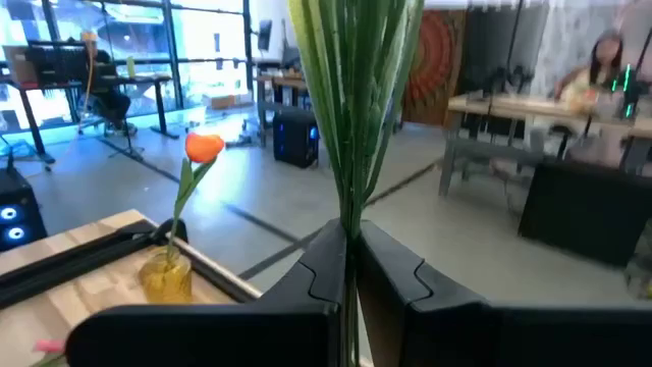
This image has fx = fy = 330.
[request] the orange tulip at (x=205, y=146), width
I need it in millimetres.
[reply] Approx. 38 millimetres.
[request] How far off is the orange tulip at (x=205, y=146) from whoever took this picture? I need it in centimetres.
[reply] Approx. 37.8 centimetres.
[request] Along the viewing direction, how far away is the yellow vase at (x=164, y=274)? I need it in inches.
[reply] Approx. 18.9 inches.
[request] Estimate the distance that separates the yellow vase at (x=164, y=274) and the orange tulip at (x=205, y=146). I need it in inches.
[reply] Approx. 8.9 inches.
